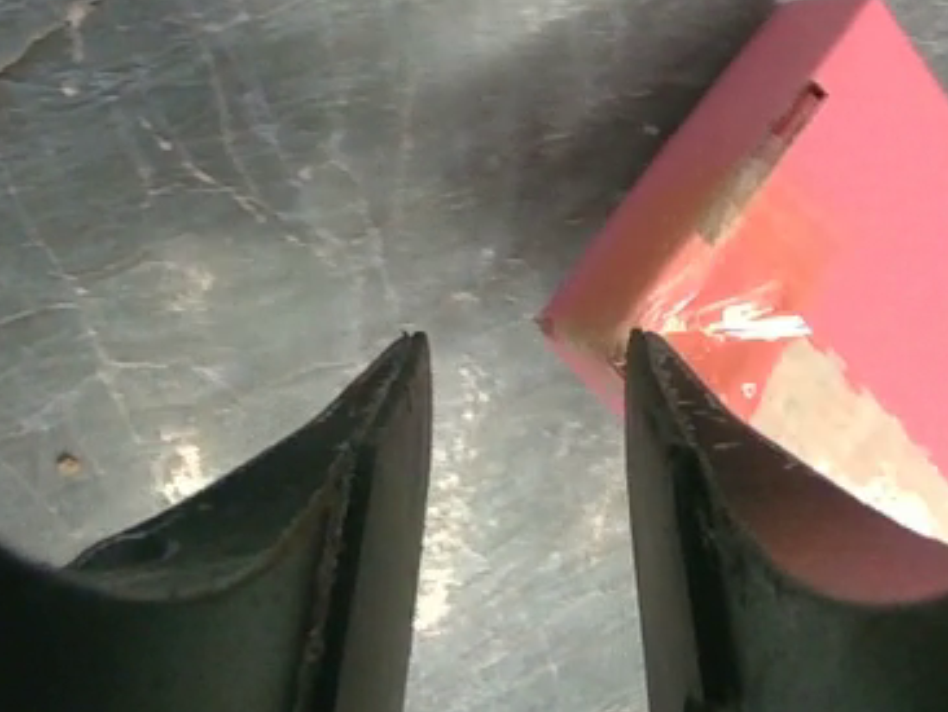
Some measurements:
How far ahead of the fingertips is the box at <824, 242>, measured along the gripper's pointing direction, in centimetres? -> 2.8 centimeters
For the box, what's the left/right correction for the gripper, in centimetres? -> 5.1 centimeters to the right
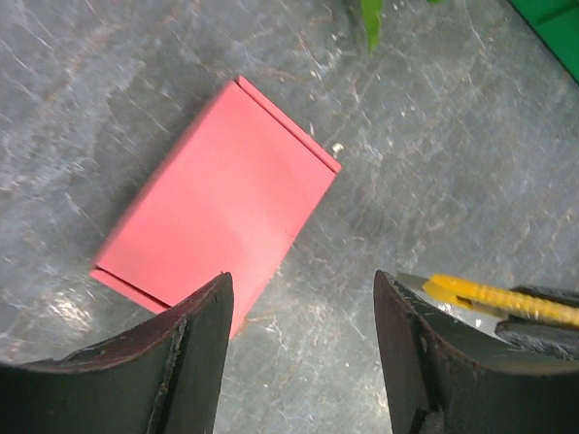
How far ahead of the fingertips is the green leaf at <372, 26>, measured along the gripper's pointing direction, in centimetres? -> 17.3 centimeters
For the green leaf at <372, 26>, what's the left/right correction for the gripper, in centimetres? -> 4.4 centimeters to the right
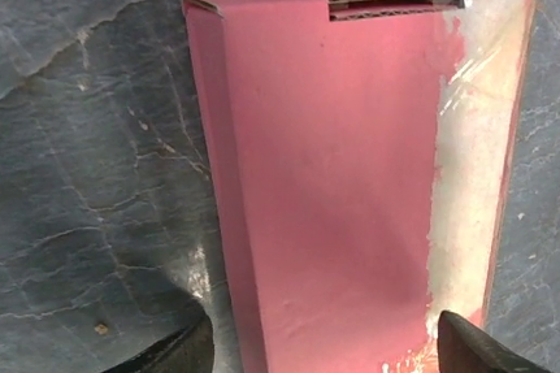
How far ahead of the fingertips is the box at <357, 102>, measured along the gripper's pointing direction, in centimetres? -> 1.7 centimeters
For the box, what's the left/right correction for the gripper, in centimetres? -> 0.9 centimeters to the right
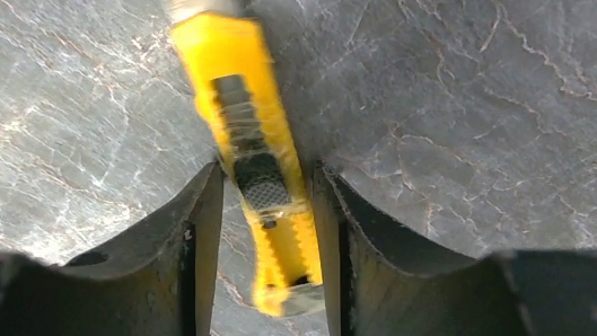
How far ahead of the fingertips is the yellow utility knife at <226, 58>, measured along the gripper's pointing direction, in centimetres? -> 0.7 centimeters
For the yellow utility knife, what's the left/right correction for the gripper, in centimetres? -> 1.0 centimeters to the left
